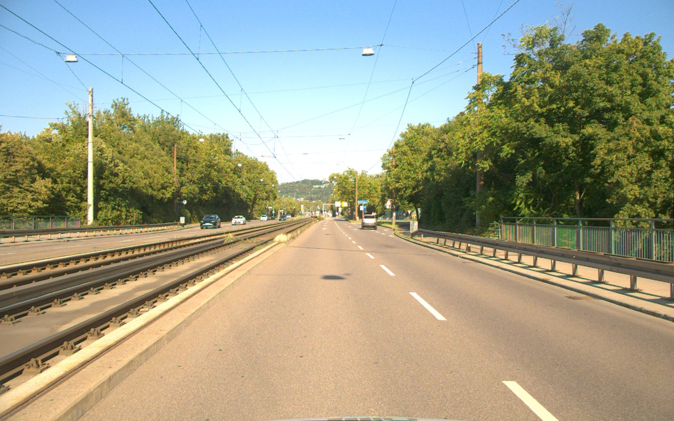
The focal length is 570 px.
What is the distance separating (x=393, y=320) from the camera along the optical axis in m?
8.07

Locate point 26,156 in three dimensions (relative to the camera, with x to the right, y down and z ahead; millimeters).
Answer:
(-24104, -3654, 43276)

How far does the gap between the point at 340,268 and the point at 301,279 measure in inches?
115

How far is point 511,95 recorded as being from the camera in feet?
102

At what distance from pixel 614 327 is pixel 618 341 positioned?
3.46 ft

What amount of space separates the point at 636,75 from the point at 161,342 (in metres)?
25.8

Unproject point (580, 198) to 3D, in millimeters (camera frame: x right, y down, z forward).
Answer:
(12317, -443, 29406)

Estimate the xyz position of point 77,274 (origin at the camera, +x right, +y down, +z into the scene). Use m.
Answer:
(-6.26, 1.51, 13.36)

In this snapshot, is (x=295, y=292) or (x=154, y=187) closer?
(x=295, y=292)

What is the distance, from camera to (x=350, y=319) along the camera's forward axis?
813cm

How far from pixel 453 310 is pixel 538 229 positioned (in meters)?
17.8

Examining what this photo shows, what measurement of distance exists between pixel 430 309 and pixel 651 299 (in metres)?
4.21

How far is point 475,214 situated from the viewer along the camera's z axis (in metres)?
39.2

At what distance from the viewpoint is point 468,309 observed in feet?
30.0

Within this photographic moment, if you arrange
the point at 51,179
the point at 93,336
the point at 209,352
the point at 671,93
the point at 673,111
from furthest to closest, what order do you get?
the point at 51,179
the point at 671,93
the point at 673,111
the point at 93,336
the point at 209,352

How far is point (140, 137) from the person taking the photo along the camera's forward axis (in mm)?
79278

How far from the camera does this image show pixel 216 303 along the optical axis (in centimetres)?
903

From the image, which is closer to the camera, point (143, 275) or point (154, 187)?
point (143, 275)

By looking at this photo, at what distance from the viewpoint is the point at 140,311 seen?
8.43m

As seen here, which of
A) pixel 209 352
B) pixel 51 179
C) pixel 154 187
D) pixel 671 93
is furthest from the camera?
pixel 154 187

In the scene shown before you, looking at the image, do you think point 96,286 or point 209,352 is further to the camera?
point 96,286

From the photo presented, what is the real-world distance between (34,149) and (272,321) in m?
53.9

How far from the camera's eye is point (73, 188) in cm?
4882
